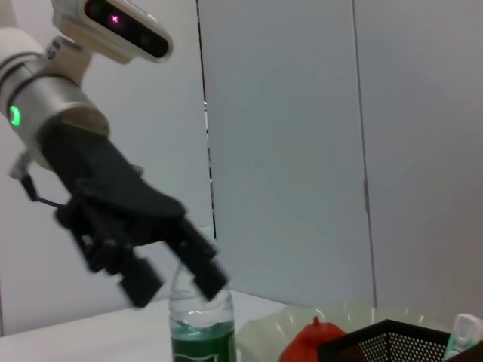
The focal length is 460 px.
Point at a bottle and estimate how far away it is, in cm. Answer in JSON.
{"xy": [201, 332], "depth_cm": 40.0}
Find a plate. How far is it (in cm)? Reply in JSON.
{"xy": [263, 332], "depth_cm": 51.7}
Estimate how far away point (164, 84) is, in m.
0.93
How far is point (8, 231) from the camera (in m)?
0.78
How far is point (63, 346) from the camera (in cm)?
66.7
